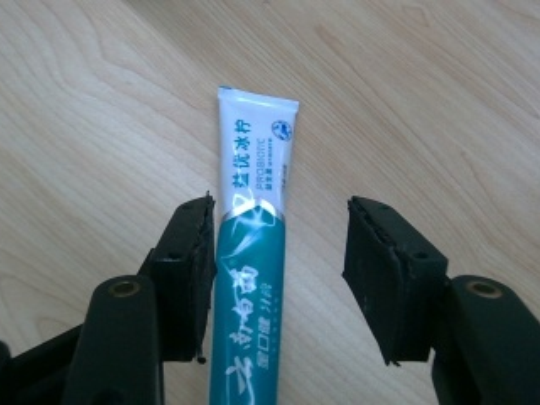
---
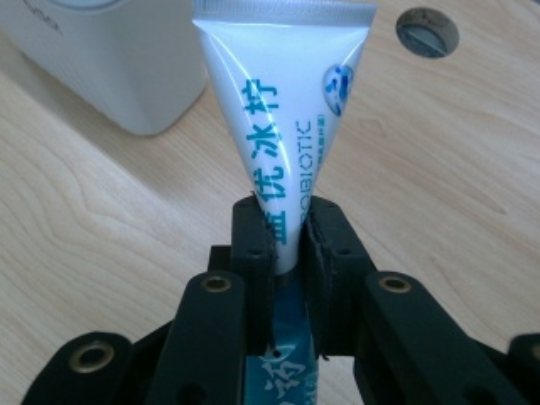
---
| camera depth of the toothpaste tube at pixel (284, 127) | 8.3 cm |
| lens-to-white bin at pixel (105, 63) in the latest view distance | 16.6 cm |
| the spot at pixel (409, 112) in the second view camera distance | 26.5 cm |
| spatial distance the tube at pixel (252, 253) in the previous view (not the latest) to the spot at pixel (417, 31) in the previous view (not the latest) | 18.1 cm |
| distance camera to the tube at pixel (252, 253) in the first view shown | 17.8 cm |
